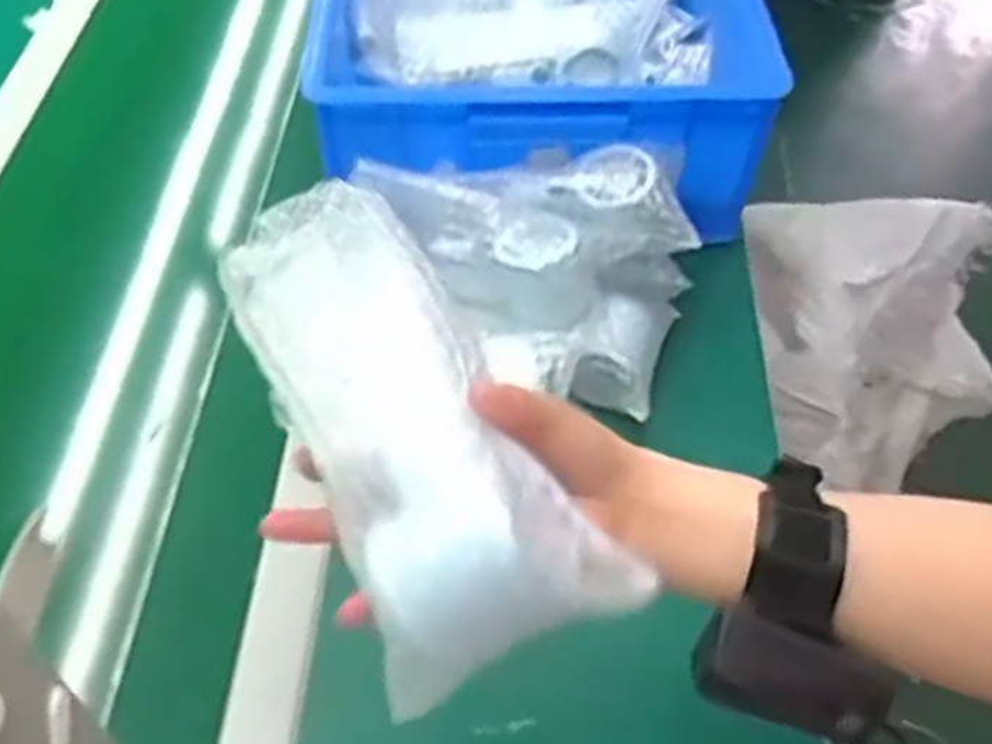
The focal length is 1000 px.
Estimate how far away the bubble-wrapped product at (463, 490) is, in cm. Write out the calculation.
Endpoints: (299, 195), (521, 645)
True size: about 18.8 cm
Size in the image = sqrt((521 - 299)^2 + (645 - 195)^2) = 502 px
Depth = focal length * true size / size in the image = 1000 * 18.8 / 502 = 37.5 cm
